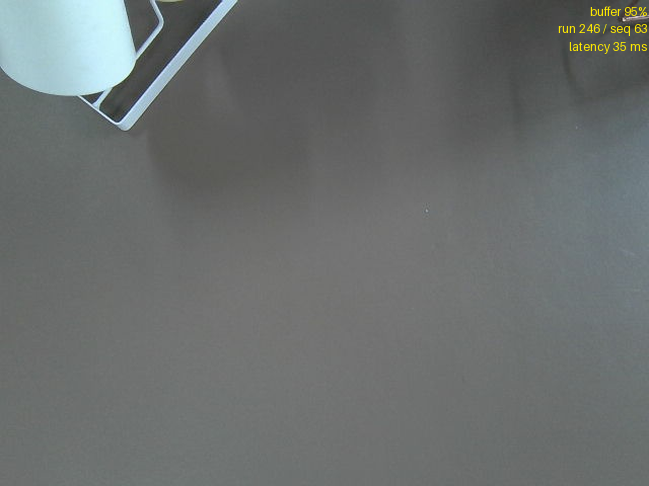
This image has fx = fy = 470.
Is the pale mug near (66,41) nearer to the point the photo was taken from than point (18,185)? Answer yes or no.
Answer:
yes
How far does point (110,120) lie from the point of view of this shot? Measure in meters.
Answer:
0.356 metres
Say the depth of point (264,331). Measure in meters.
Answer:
0.345 metres
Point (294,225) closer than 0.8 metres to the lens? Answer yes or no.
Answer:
yes
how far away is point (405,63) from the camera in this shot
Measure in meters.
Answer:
0.363 metres
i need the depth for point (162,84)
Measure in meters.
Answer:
0.363 metres
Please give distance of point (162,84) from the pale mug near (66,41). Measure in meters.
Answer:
0.122 metres
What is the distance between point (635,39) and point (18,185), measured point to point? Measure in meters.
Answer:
0.487 metres
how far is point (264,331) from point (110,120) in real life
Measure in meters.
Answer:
0.197 metres
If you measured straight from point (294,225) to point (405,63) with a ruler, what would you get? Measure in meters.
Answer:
0.152 metres
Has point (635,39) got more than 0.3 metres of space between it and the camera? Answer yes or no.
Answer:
yes
